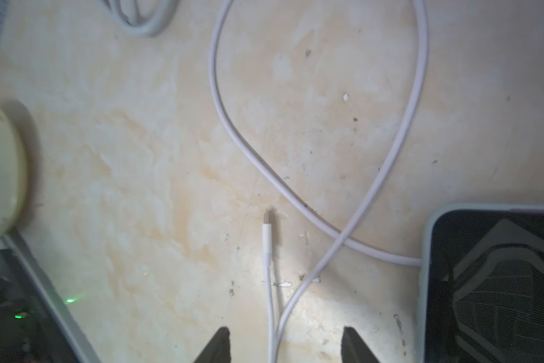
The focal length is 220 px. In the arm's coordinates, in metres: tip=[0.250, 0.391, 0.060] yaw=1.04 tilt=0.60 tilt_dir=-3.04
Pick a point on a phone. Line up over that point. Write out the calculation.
Phone: at (512, 301)
Spot straight below the gripper: (322, 294)
Error right in the picture ≈ 0.086 m
Error up in the picture ≈ 0.012 m (measured parallel to the ground, though from here the point appears below the landing spot)
Picture right, in the arm's axes = (cos(yaw), sin(yaw)) = (cos(1.04), sin(1.04)) = (0.506, 0.862)
Picture up, in the arm's axes = (-sin(yaw), cos(yaw)) = (-0.862, 0.506)
Move = error right × picture right + error up × picture up = 0.086 × (0.506, 0.862) + 0.012 × (-0.862, 0.506) = (0.033, 0.080) m
Goal = tip + move = (0.250, 0.391) + (0.033, 0.080) = (0.283, 0.471) m
Length of the move = √(0.033² + 0.080²) = 0.087 m
Lined up before moving (within 0.02 m)? 0.087 ≥ 0.02, so no
